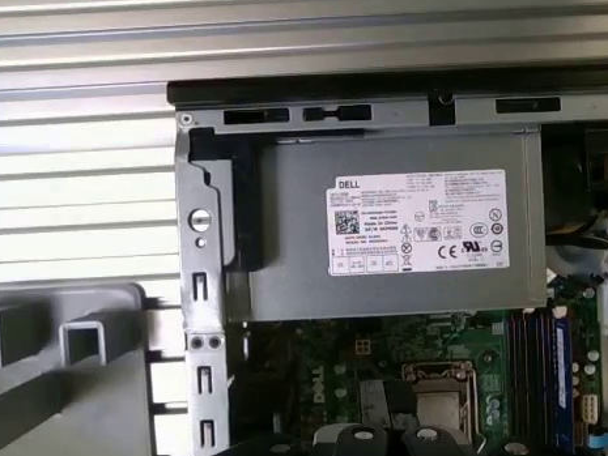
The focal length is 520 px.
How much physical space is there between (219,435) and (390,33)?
0.29m

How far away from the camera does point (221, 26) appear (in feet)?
1.25

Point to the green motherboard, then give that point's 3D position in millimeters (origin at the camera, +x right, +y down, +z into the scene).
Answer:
(343,367), at (28, 98, 358)

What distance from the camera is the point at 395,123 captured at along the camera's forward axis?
0.694 feet

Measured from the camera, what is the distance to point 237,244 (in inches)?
8.39

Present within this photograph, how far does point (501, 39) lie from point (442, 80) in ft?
0.62

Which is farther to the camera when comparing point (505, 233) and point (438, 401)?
point (438, 401)

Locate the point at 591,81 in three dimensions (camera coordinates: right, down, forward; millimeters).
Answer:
(119, -61, 205)

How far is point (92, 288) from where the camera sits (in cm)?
38.7

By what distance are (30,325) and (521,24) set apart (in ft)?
1.36

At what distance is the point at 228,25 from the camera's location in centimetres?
38.0

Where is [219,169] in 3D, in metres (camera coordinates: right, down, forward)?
(-0.034, -0.024, 0.213)

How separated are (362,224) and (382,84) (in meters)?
0.06

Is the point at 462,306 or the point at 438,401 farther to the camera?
the point at 438,401

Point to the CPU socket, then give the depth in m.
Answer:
[434, 399], 0.354 m

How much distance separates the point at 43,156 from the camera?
0.39 metres

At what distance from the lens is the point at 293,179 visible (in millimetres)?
224

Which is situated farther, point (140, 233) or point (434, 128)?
point (140, 233)

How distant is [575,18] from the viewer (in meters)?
0.36
